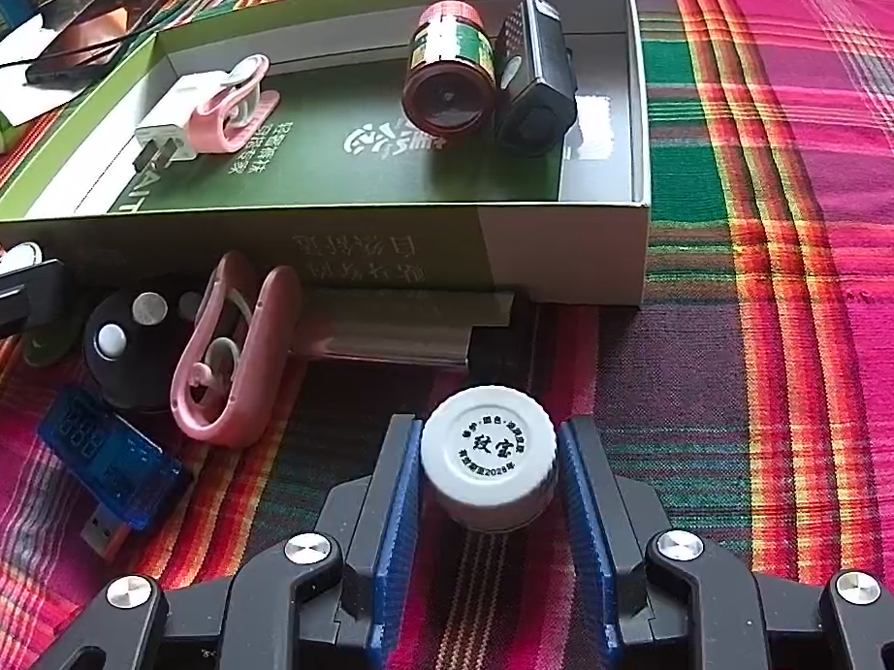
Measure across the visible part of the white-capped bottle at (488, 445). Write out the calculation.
True span ≈ 3.0 cm
Endpoints: (488, 386), (488, 532)
Apparent span = 532 − 386 = 146 px
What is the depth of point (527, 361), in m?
0.145
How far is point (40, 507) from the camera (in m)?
0.136
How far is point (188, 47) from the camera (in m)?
0.268
